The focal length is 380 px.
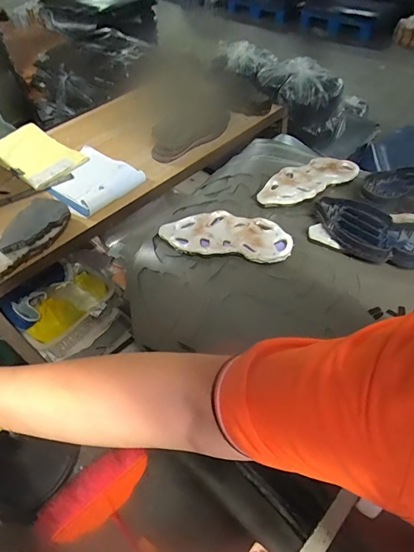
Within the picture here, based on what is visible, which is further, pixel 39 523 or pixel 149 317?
pixel 39 523

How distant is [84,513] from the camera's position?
121.6 cm

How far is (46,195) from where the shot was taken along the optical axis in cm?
116.4

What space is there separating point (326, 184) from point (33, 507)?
1.259 metres

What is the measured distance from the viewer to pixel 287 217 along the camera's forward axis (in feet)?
2.690

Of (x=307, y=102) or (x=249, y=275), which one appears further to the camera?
(x=307, y=102)

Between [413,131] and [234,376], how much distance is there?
2.248 meters

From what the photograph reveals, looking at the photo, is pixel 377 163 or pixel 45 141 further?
pixel 377 163

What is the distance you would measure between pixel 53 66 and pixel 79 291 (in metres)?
1.669

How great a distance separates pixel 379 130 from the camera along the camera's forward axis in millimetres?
1936

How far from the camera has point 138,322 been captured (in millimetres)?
803

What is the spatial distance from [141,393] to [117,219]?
110.6cm

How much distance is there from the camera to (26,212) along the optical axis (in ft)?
3.196

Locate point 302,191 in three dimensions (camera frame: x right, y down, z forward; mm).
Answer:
(211, -187, 836)

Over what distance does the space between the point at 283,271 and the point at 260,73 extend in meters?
1.268

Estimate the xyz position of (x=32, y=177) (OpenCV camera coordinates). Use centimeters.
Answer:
(-55.6, -31.2, 120.1)

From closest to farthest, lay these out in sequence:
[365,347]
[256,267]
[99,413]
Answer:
[365,347]
[99,413]
[256,267]

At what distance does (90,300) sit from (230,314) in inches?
30.72

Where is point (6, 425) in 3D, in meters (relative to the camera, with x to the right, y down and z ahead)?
(-0.182, 0.136, 0.343)

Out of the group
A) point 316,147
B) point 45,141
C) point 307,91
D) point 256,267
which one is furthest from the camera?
point 316,147

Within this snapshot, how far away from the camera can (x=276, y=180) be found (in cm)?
87.0

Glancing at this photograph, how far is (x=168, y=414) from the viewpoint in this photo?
313 millimetres

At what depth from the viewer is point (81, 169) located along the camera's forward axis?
122.0 cm
